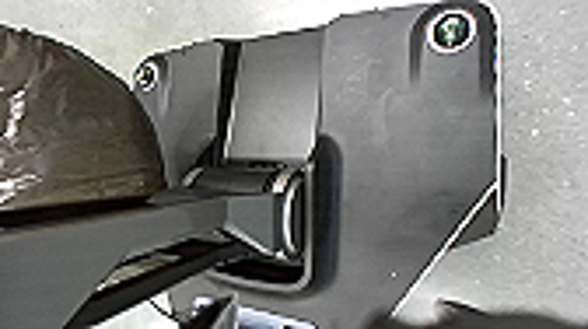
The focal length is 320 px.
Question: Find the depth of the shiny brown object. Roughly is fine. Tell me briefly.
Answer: Close to 12 inches.

